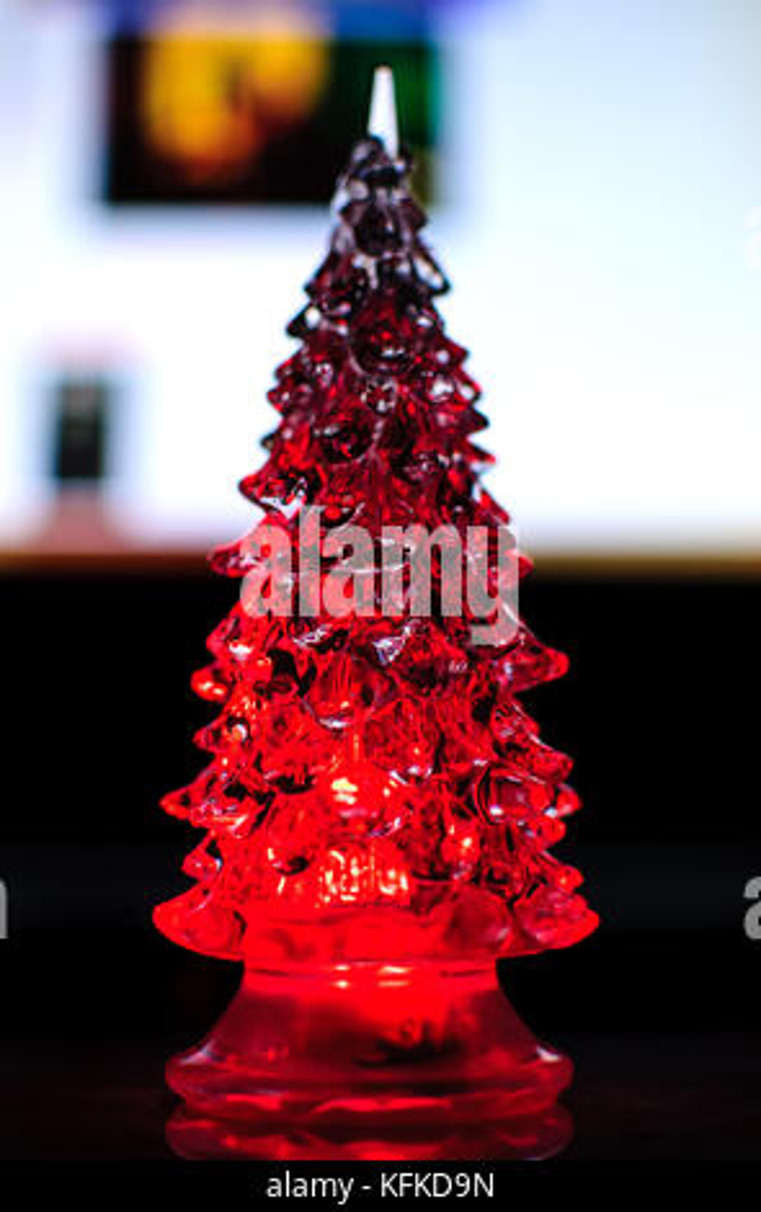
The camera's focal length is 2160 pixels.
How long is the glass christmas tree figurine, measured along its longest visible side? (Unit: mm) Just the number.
122
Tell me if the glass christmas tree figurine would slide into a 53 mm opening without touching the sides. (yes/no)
Yes.
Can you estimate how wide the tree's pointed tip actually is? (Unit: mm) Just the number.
3
